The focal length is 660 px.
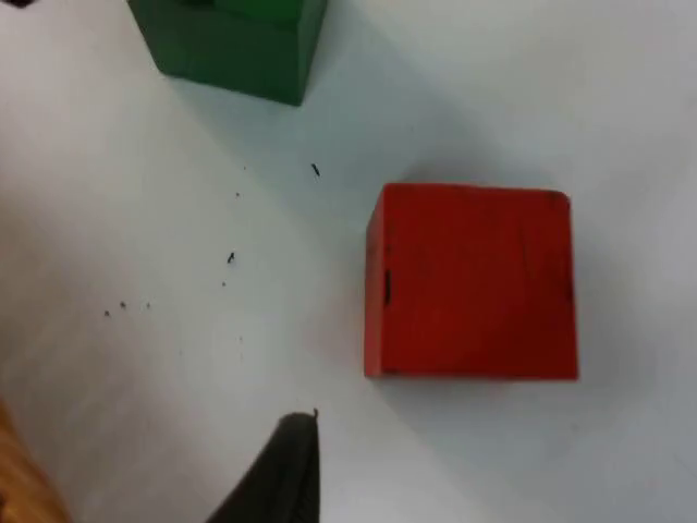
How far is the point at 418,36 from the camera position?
236 millimetres

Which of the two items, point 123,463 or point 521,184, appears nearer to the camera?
point 123,463

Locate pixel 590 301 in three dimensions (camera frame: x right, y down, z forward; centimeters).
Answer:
(8.1, 0.7, 22.1)

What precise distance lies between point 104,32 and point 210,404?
0.130 metres

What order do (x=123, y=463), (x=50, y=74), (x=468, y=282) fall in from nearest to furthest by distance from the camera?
(x=468, y=282)
(x=123, y=463)
(x=50, y=74)

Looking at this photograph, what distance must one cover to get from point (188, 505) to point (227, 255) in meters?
0.077

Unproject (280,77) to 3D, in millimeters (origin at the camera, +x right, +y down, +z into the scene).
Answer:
(-21, -63, 208)

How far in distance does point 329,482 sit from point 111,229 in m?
0.105

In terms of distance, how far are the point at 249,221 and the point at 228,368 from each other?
0.158ft

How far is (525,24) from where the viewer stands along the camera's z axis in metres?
0.240

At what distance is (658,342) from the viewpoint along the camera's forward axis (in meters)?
0.220

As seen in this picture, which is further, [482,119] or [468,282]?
[482,119]

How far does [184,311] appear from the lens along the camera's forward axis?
20.9cm

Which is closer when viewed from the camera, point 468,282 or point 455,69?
point 468,282

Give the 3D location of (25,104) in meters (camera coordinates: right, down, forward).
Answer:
(-0.105, -0.058, 0.219)

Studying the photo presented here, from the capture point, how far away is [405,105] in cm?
23.0

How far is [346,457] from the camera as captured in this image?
0.670ft

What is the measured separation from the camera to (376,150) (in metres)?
0.226

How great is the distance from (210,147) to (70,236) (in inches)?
2.08

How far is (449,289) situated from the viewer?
167 mm

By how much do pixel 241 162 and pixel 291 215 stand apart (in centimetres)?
2.4

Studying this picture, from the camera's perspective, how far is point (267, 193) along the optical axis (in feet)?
0.720

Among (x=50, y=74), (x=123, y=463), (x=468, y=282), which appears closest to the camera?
(x=468, y=282)
